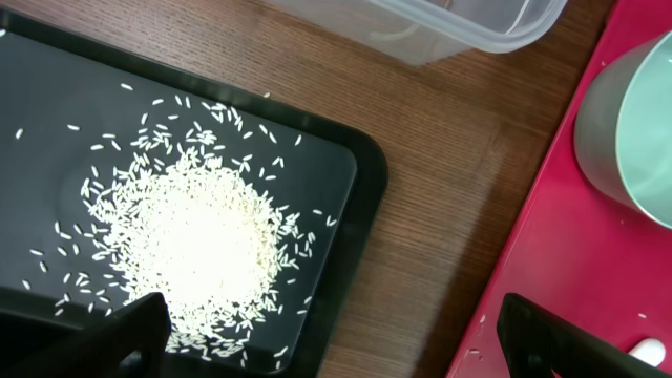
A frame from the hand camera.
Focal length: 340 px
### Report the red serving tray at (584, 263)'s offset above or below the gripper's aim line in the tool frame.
0.082 meters down

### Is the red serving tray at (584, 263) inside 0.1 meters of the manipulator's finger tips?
nope

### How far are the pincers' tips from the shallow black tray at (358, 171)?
roughly 0.129 meters

